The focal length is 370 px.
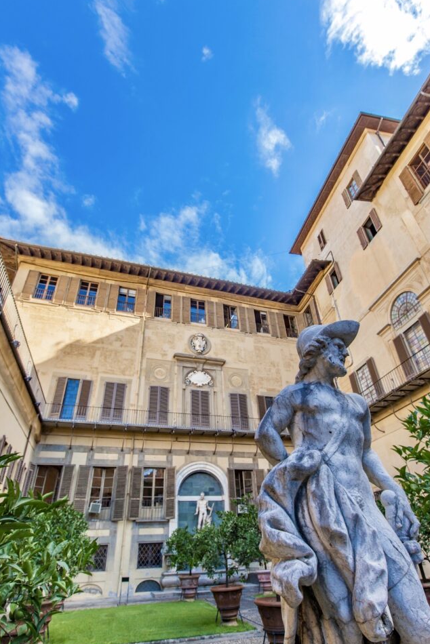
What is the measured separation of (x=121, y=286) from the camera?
18.8 metres

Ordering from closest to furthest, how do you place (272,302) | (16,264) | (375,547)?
(375,547) → (16,264) → (272,302)

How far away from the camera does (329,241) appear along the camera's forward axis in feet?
60.4

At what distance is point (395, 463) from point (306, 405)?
12044 millimetres

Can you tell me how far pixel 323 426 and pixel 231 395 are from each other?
1547 cm

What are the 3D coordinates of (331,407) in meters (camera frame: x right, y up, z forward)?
(0.71, -0.52, 2.24)

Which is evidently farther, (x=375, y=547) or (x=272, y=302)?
(x=272, y=302)

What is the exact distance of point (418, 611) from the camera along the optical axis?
158cm

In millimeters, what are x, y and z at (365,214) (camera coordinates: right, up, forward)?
(6424, 4588, 15763)

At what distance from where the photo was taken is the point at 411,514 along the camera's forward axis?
6.63 ft

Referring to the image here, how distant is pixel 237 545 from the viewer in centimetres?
732

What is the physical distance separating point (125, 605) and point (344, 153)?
64.4 ft

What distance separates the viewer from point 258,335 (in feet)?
65.0

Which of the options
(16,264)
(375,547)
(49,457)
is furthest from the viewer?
(16,264)

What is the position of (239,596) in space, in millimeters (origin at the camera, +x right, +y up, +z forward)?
(422, -4804, 6398)

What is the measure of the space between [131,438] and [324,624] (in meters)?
13.9

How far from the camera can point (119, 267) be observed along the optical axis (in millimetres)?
18661

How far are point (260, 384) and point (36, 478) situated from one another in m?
10.3

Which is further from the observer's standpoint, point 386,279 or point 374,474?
point 386,279

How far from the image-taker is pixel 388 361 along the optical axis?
1347 centimetres

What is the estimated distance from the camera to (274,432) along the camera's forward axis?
2231 millimetres

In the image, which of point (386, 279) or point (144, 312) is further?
point (144, 312)

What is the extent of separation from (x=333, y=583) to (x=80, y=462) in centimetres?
1387
